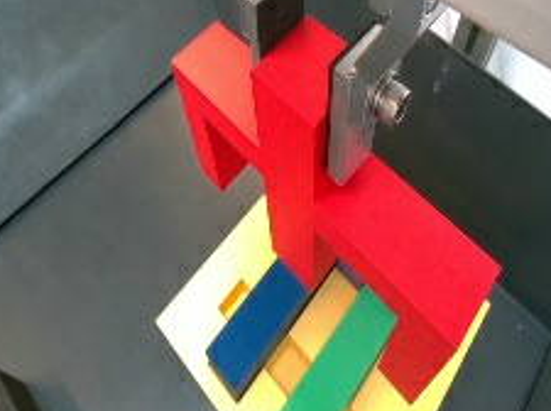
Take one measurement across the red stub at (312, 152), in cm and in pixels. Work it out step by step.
Real span ~ 15.5 cm
Endpoints: (207, 33), (467, 326)
Span in the image = sqrt((467 - 207)**2 + (326 - 33)**2) = 392 px
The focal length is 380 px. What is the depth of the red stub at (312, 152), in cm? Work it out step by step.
Distance from the camera = focal length * real span / span in the image = 380 * 15.5 / 392 = 15.0 cm
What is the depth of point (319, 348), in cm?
35.3
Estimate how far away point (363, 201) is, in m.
0.150
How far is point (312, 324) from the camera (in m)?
0.362
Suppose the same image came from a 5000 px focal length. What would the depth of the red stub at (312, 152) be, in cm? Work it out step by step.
Distance from the camera = focal length * real span / span in the image = 5000 * 15.5 / 392 = 197.7 cm
